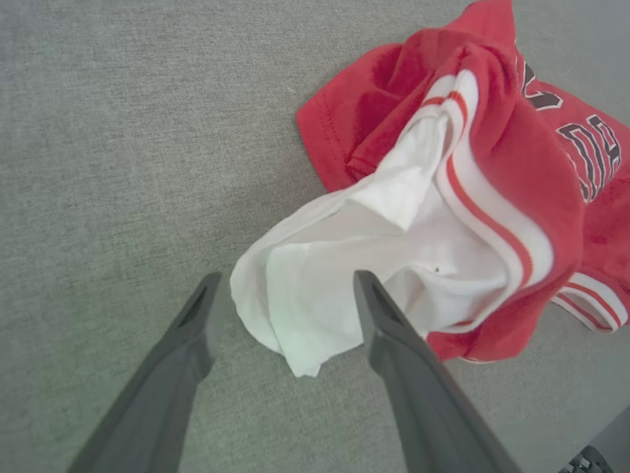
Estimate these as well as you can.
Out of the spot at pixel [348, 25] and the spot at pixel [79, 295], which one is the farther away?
spot at pixel [348, 25]
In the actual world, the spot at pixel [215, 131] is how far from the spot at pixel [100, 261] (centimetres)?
7.9
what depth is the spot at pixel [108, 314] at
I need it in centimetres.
12.6
